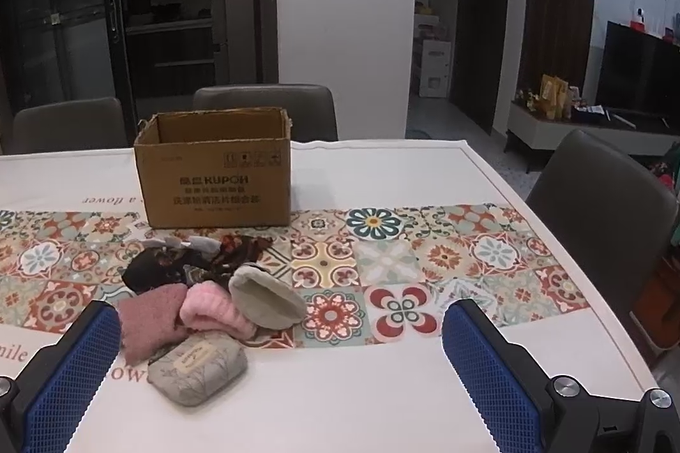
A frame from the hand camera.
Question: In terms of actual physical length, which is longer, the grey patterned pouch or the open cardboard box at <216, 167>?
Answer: the open cardboard box

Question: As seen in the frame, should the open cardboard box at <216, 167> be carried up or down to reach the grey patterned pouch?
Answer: down

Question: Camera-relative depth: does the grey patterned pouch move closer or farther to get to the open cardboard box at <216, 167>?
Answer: farther

